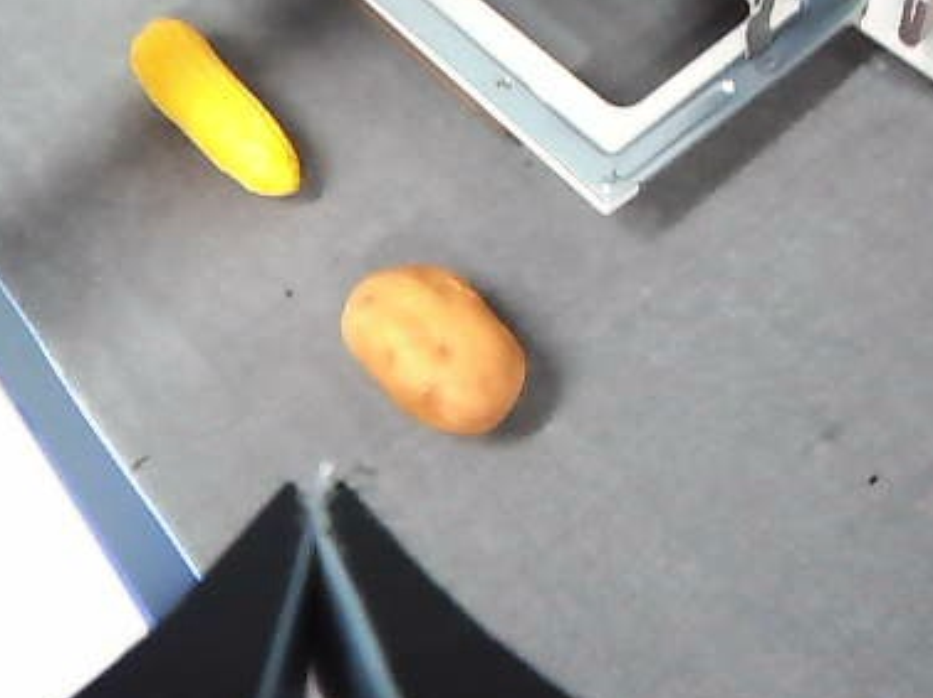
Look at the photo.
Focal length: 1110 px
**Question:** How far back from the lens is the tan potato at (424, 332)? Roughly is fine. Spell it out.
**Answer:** Nineteen inches.

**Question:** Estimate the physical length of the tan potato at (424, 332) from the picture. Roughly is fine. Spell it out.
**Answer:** Three inches.

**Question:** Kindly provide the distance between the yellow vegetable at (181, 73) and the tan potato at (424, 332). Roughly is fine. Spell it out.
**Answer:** Eight inches.

